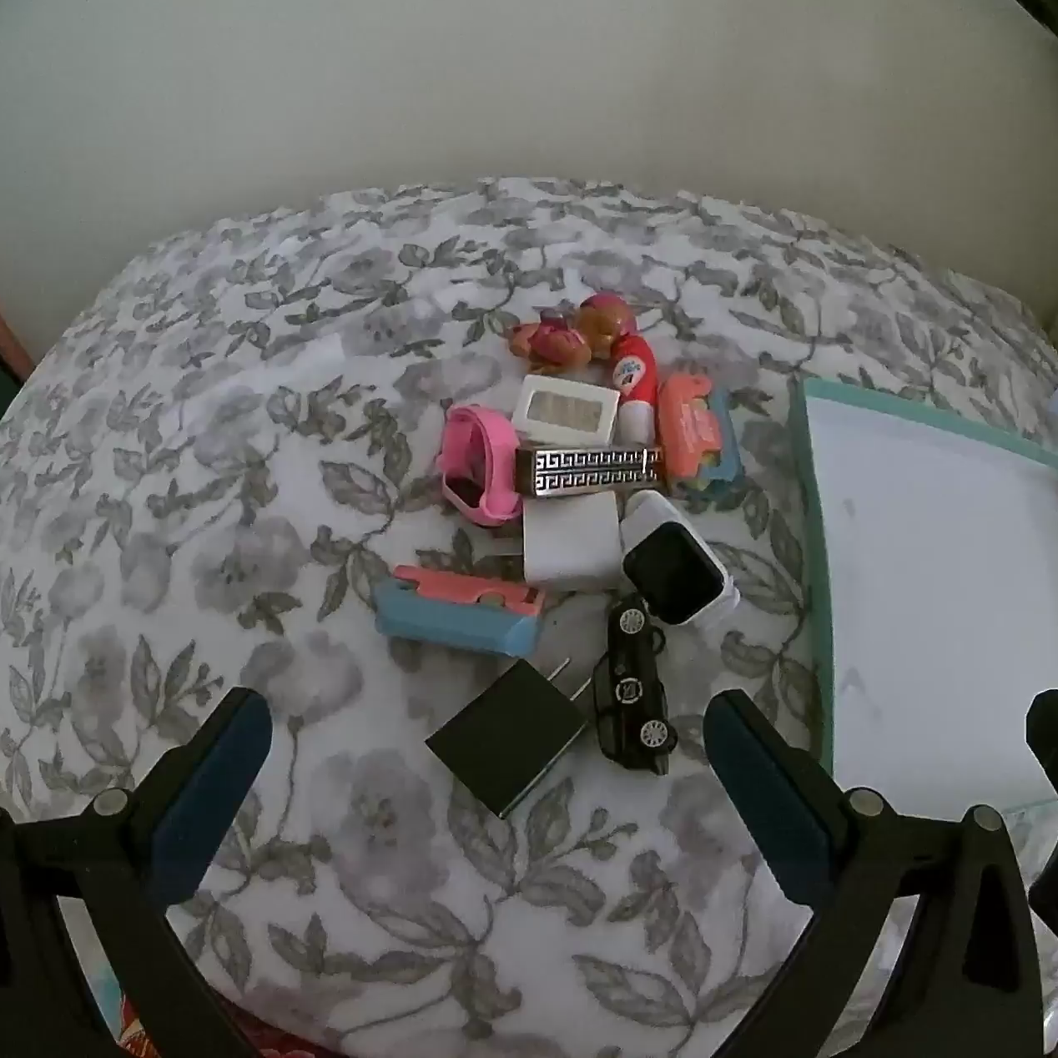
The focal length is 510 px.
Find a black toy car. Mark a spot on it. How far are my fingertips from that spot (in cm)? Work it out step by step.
Where the fingertips would meet: pixel (484, 680), depth ≈ 13.1 cm
Black toy car: pixel (637, 736), depth ≈ 17.0 cm
Forward = object depth − fingertip depth = 17.0 − 13.1 = 3.9 cm
Right of the fingertips ≈ 5.5 cm
Down from the fingertips ≈ 3.3 cm
Total distance = √(forward² + right² + down²) = √(3.9² + 5.5² + 3.3²) = 7.5 cm
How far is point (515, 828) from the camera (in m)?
0.19
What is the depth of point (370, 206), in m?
0.46
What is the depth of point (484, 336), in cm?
32.2
